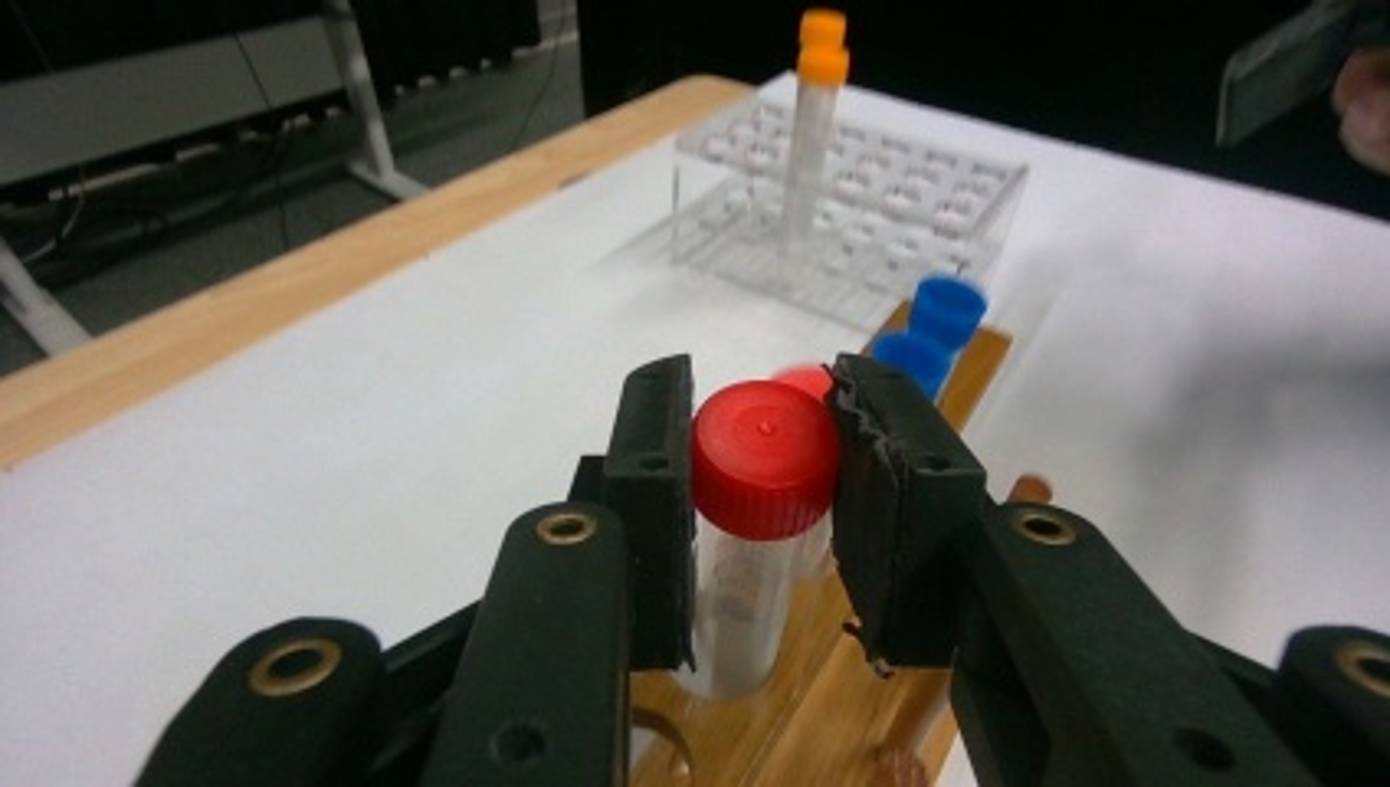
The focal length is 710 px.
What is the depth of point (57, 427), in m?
0.319
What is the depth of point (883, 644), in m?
0.079
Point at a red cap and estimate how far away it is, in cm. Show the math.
Position in the image: (765, 444)
Edges: (765, 382), (765, 539)
Apparent size = 539 - 382 = 157 px
Physical size ≈ 2.1 cm
Depth = focal length * physical size / apparent size = 710 * 2.1 / 157 = 9.5 cm
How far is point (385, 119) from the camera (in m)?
2.140
